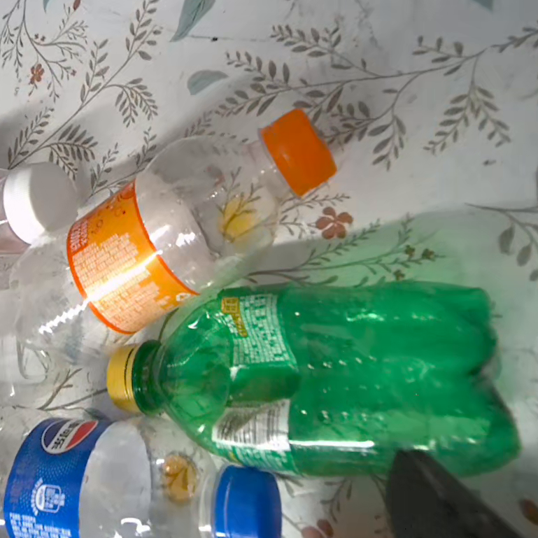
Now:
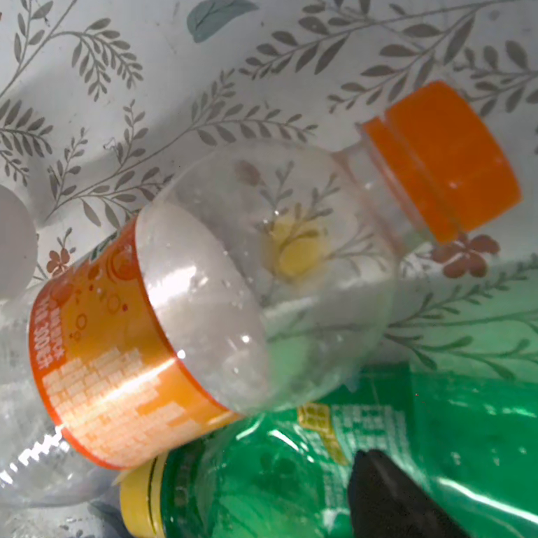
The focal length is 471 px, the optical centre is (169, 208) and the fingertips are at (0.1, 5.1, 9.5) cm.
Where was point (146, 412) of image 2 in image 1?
[136, 288]
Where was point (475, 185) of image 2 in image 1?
[311, 162]
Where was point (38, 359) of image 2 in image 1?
[71, 247]
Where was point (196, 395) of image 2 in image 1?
[168, 278]
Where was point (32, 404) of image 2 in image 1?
[64, 285]
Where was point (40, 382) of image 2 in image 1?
[71, 260]
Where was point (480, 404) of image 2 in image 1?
[318, 291]
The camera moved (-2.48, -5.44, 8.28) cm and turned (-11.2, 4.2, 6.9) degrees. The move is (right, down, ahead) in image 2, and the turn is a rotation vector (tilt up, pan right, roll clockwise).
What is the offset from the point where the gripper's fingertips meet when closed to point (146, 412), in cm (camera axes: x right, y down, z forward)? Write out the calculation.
Same point in image 1: (136, 288)
Lens distortion: small
Corrected for the turn = (136, 288) rotated by (11.2, -4.2, -6.9) degrees = (106, 201)
Shift in y = 201 − 412 = -211 px
Pixels from centre = 201 − 208 = -7 px
Depth = (focal length × move down − pixels from centre × move ahead) / shift = (471 × (-5.44) − (-7) × 8.28) / (-211) = (-2562.24 − (-57.96)) / (-211) = -2504.28 / (-211) = 11.9 cm
Right of the camera ≈ -0.6 cm
Down from the camera ≈ 4.8 cm
Offset = (right, down, depth) − fingertips = (-0.6, 4.8, 11.9) − (0.1, 5.1, 9.5) = (-0.7, -0.3, 2.4) cm
Is that point where the fingertips would close? no
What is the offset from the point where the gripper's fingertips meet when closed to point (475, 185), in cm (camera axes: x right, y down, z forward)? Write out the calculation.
Same point in image 1: (311, 162)
Lens distortion: small
Corrected for the turn = (311, 162) rotated by (11.2, -4.2, -6.9) degrees = (267, 53)
Shift in x = 267 − 475 = -208 px
Pixels from centre = 267 − 169 = 98 px
Depth = (focal length × move right − pixels from centre × move ahead) / shift = (471 × (-2.48) − 98 × 8.28) / (-208) = (-1168.08 − 811.44) / (-208) = -1979.52 / (-208) = 9.5 cm
Right of the camera = (x − centre x) × depth / focal length = (475 − 169) × 9.5 / 471 = 6.2 cm
Down from the camera = (y − centre y) × depth / focal length = (185 − 208) × 9.5 / 471 = -0.5 cm
Offset = (right, down, depth) − fingertips = (6.2, -0.5, 9.5) − (0.1, 5.1, 9.5) = (6.1, -5.6, 0.0) cm
Is that point where the fingertips would close? no
